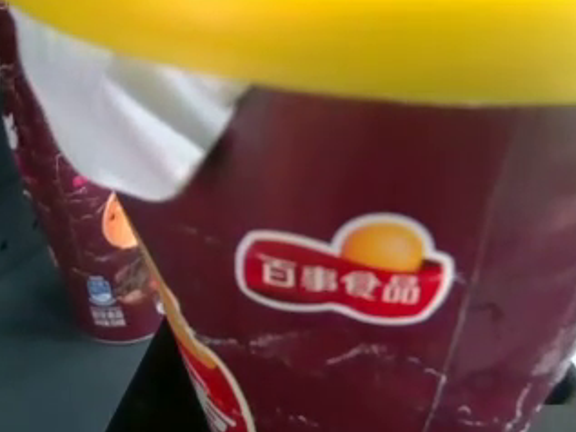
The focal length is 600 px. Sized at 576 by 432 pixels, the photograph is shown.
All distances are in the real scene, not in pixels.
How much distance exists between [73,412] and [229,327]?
0.268 m

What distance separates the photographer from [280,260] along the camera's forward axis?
0.046m

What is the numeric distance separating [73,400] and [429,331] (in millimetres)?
282

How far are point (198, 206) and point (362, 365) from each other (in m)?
0.021

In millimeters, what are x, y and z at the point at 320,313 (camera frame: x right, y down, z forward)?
(3, 8, 50)

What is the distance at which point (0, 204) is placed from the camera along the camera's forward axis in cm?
33.5

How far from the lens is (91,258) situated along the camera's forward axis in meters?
0.269

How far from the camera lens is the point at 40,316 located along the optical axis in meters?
0.333

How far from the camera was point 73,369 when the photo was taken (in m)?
0.307

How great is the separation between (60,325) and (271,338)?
0.309m

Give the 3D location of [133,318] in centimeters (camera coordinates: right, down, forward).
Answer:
(-8.1, 5.4, 30.8)

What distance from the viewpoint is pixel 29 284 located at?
1.150 ft

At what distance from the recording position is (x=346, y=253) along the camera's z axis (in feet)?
0.148

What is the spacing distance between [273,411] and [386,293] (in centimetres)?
2.1

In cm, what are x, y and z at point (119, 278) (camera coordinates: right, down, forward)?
(-8.1, 3.0, 28.2)

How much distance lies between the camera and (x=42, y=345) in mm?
318

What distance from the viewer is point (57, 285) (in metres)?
0.351
